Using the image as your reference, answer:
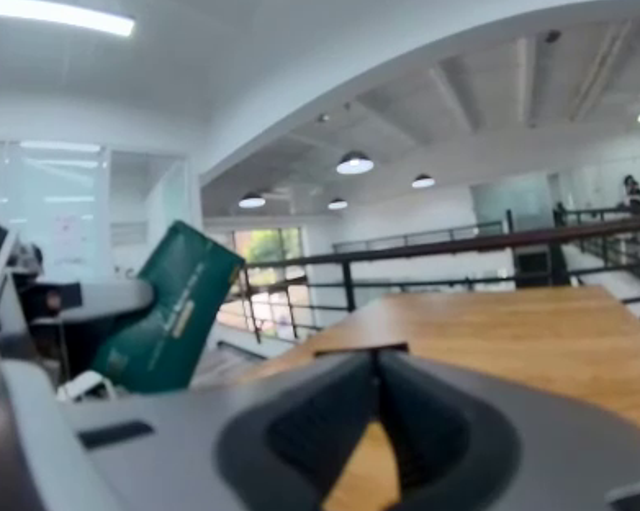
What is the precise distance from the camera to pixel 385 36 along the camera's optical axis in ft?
3.956

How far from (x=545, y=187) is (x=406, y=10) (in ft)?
20.398

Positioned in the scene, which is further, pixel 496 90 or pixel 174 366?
pixel 496 90

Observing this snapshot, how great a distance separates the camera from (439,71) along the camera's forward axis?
3020mm

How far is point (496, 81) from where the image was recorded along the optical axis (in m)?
3.119

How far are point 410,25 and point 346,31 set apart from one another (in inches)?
21.43

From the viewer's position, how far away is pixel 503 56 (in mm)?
2465

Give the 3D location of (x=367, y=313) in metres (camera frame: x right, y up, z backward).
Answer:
(0.193, -0.245, -1.007)

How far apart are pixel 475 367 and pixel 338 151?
644.5cm

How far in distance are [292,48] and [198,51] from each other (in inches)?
65.74

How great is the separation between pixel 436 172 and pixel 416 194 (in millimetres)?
849

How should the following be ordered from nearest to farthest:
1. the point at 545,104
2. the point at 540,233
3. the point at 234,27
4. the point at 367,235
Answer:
the point at 540,233 < the point at 234,27 < the point at 545,104 < the point at 367,235

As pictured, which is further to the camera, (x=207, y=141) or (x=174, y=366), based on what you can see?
(x=207, y=141)

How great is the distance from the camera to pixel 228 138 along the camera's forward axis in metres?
2.573

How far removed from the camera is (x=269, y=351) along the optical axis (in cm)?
243.5

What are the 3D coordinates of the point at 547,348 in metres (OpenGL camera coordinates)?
(0.517, -0.236, -0.411)

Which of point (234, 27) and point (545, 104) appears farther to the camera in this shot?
point (545, 104)

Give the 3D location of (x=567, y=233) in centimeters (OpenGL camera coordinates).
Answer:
(111.6, 8.0, -77.3)

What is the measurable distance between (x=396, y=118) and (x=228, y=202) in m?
4.663

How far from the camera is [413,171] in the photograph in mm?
6484

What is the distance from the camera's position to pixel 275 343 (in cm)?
253.1

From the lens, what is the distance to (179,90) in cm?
287.2

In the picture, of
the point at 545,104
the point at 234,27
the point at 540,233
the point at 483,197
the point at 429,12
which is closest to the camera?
the point at 540,233
